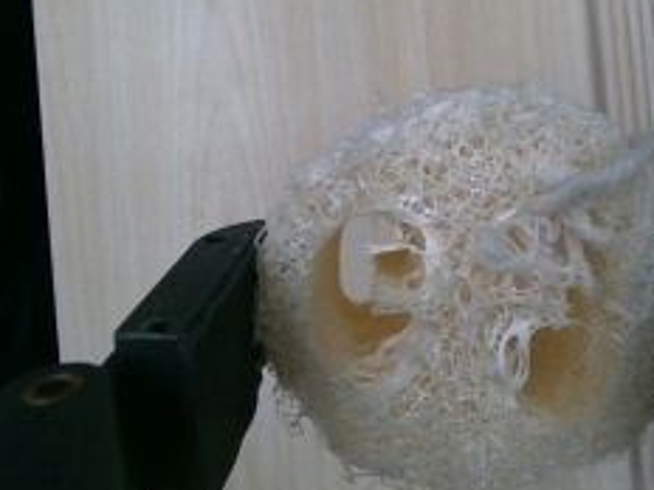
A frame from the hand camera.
Input: In this picture, how far from the camera is the pale round loofah sponge seen at (472, 288)? Reply in plain English.
Output: About 70 mm from the camera.
Input: what depth is the surface at (260, 74) at
Reply in plain English.
Output: That's 231 mm.
Input: Could you estimate how far the surface at (365, 339) is from the camera? Reply in plain English.
Output: 78 mm or so.
Input: Camera-wise, the surface at (38, 350) or the surface at (480, 209), which is closer? Reply in plain English.
Output: The surface at (480, 209), by the look of it.
Input: How far off is the surface at (229, 426) from whoever took this picture? Reply in plain English.
Output: I'd say 81 mm.
